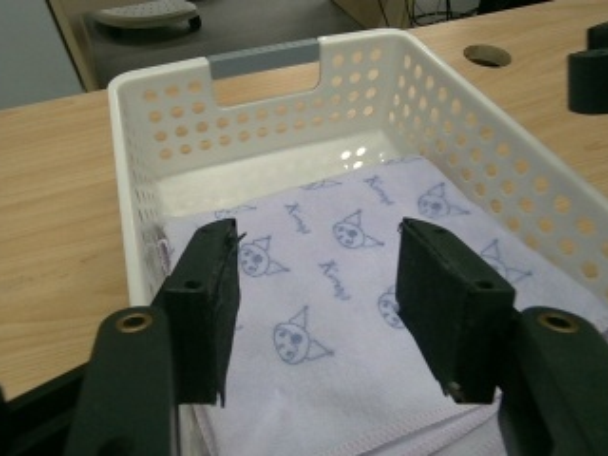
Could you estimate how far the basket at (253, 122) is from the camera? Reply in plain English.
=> Close to 306 mm.
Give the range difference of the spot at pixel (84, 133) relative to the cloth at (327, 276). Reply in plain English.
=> Around 121 mm deeper.
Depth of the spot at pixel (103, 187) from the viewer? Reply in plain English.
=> It's 304 mm away.
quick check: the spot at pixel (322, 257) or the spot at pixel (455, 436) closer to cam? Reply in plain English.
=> The spot at pixel (455, 436) is closer to the camera.
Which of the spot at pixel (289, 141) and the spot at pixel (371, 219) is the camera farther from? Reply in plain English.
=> Probably the spot at pixel (289, 141).
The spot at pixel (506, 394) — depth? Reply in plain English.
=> That's 75 mm.
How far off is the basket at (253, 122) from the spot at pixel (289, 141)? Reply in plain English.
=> approx 36 mm
